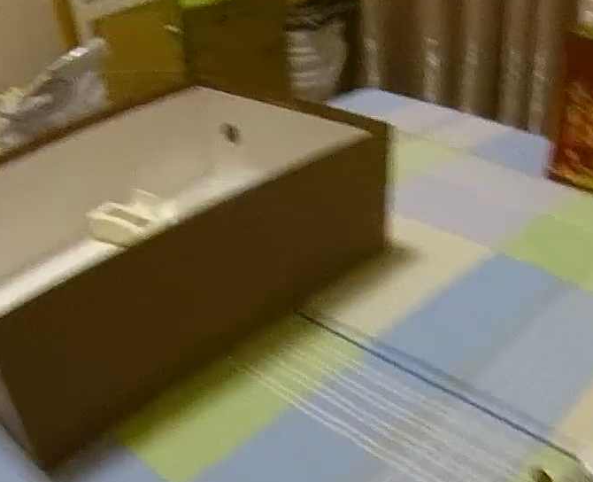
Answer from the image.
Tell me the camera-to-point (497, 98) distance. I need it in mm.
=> Looks like 1672mm.
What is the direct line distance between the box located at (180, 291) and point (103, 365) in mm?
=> It's about 67mm.
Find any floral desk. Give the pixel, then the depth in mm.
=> I can't find the floral desk in this picture.
